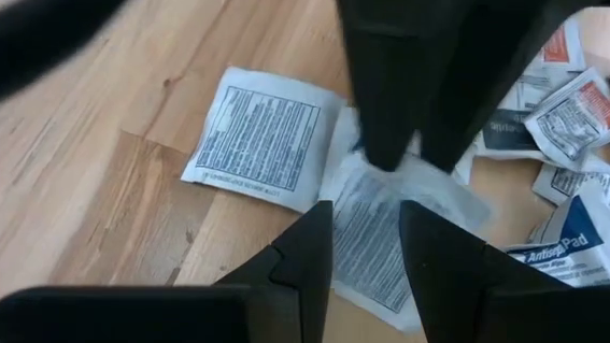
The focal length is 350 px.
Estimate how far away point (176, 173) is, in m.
0.12
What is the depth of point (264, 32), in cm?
14.5
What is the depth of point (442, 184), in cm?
11.1
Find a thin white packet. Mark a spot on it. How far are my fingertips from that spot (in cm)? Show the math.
Where the fingertips would meet: at (369, 218), depth ≈ 11.0 cm
Thin white packet: at (575, 120), depth ≈ 14.3 cm
Ahead = object depth − fingertip depth = 14.3 − 11.0 = 3.3 cm
Right of the fingertips ≈ 8.9 cm
Down from the fingertips ≈ -3.4 cm
Total distance = √(ahead² + right² + down²) = √(3.3² + 8.9² + (-3.4)²) = 10.1 cm
